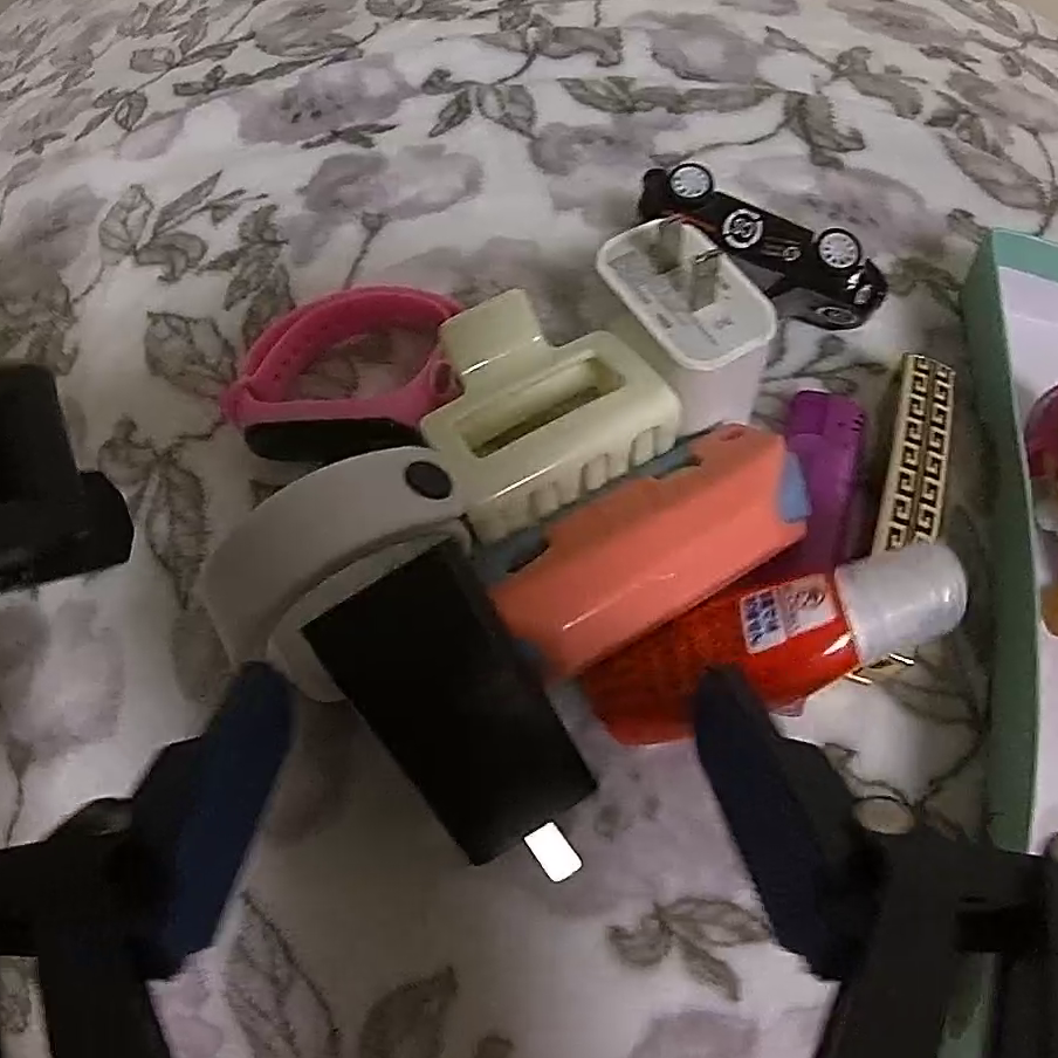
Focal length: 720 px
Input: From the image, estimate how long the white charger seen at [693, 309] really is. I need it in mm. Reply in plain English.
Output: 49 millimeters end to end.
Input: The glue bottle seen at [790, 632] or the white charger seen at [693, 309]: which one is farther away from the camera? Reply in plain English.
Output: The white charger.
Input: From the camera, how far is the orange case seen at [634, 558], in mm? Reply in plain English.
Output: Around 131 millimeters.
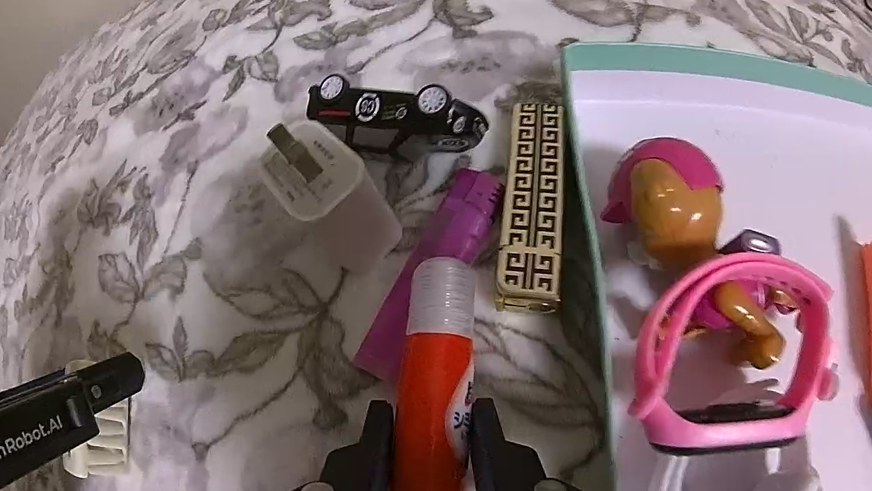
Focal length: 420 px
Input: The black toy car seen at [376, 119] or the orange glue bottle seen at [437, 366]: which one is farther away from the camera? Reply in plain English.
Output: The black toy car.
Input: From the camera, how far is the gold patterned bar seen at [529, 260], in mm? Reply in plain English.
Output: Around 128 millimeters.
